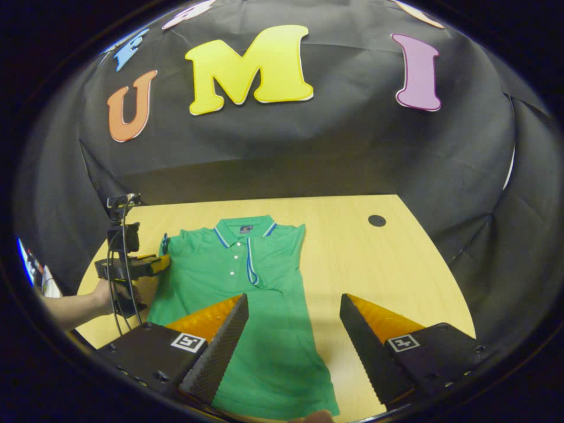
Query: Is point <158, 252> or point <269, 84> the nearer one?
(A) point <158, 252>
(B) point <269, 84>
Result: (B) point <269, 84>
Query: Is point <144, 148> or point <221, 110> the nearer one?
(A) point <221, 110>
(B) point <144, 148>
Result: (A) point <221, 110>
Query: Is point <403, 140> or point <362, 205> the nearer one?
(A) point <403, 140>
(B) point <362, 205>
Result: (A) point <403, 140>
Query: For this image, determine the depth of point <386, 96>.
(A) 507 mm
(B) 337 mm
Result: (B) 337 mm
